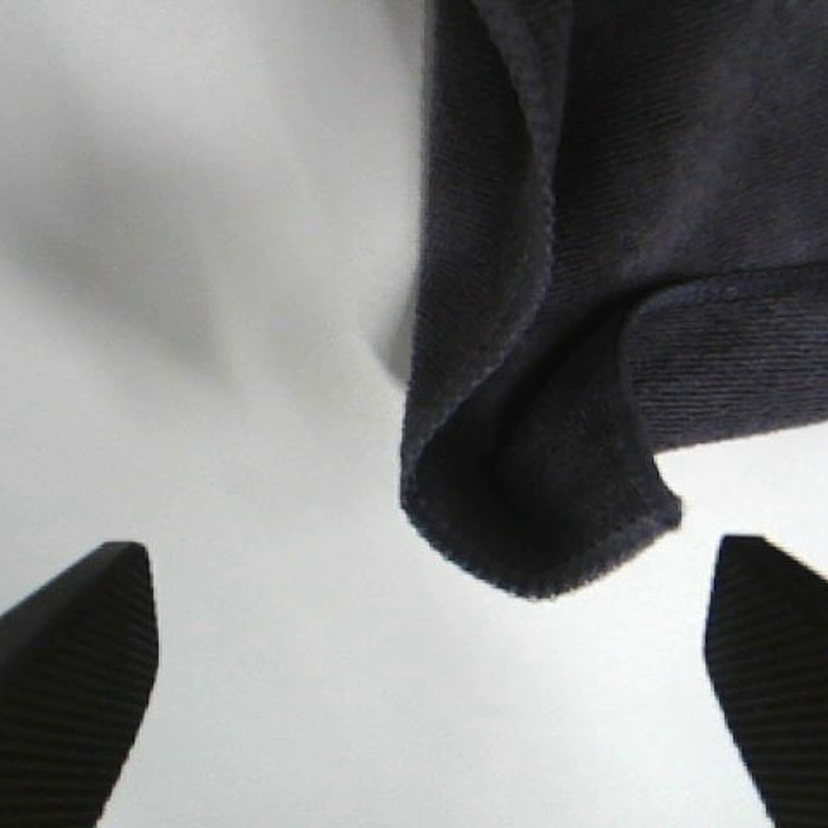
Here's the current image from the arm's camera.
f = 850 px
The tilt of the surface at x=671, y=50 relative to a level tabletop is 4°.
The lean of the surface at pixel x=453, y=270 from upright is 48°.
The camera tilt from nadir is 30°.
